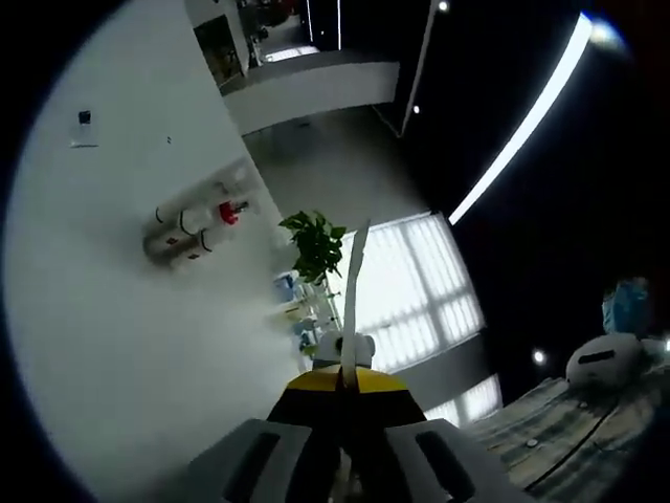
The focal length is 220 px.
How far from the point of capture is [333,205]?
2679 millimetres

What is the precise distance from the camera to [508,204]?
1856 mm

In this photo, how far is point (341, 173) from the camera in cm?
279.4

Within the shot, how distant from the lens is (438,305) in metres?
2.472

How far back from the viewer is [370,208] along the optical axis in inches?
106.30

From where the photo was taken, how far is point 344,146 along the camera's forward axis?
291.5 centimetres

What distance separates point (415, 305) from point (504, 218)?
147.3cm

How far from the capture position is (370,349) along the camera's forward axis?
0.961 ft

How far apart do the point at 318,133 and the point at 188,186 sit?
318.2 cm

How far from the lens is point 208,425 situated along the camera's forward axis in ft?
0.689

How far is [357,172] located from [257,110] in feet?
5.143

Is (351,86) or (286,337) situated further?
(351,86)

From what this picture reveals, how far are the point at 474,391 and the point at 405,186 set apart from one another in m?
2.958

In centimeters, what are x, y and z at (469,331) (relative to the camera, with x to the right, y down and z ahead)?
(158.1, 83.7, 240.1)

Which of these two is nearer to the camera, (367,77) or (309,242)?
(309,242)

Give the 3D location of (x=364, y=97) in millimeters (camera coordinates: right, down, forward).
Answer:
(256, -2148, 2236)

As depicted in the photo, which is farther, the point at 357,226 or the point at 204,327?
the point at 357,226

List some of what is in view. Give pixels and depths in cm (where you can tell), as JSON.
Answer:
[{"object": "green potted plant", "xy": [314, 244], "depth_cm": 104.1}, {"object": "plain white table", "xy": [106, 346]}, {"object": "red cap", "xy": [228, 212], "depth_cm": 27.0}]
